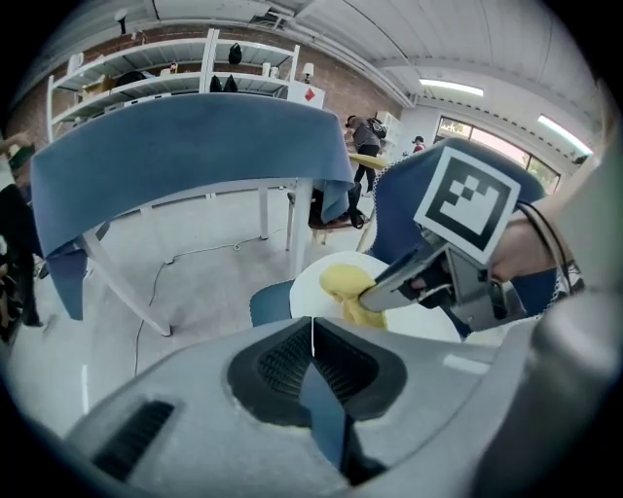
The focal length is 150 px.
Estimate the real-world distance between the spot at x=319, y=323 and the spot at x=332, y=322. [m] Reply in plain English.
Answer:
That's roughly 0.009 metres.
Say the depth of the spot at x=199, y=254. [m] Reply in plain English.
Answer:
About 0.866 metres from the camera.
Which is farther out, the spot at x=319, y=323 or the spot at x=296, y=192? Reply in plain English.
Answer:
The spot at x=296, y=192 is the more distant one.
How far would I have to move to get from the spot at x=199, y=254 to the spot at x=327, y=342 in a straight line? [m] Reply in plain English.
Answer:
It comes to 1.104 metres.
